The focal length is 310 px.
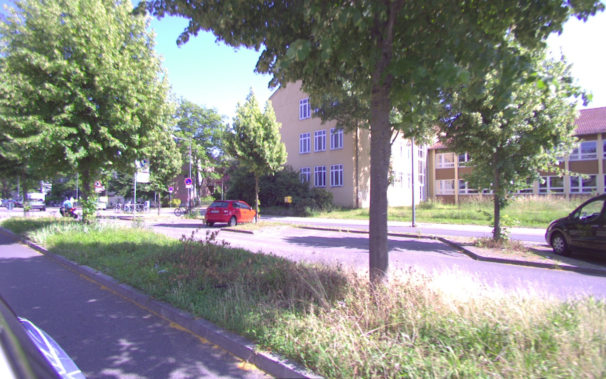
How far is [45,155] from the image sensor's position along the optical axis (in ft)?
31.1

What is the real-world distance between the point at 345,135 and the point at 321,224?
13.8m

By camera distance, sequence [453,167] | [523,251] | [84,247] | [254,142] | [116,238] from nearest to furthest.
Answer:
[84,247] → [523,251] → [116,238] → [254,142] → [453,167]

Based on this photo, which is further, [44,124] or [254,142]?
[254,142]

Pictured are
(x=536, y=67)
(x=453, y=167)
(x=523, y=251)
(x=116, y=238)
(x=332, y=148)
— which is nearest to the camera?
(x=536, y=67)

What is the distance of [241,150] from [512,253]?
11.7 metres

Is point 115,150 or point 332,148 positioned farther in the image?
point 332,148

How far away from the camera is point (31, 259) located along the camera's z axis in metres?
7.42

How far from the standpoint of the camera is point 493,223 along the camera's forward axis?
966 cm

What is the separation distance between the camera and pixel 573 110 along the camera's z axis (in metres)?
8.65

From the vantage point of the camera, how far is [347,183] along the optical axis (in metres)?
29.5

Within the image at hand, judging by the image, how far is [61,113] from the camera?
885 cm

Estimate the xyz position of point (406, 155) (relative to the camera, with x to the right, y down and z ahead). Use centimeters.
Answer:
(1317, -396, 3848)

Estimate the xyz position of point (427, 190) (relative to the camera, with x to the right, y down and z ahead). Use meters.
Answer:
(17.93, 0.30, 43.56)

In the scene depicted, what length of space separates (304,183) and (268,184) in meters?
3.16

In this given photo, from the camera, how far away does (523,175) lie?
29.8 ft

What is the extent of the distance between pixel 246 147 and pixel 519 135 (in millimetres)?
10998

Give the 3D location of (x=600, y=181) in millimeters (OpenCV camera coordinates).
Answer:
(31953, -746, 33333)

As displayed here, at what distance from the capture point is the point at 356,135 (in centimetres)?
2975

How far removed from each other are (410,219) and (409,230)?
4997mm

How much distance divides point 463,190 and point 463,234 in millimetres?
32369

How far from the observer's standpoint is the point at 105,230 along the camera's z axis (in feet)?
33.0

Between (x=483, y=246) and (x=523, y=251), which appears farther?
(x=483, y=246)
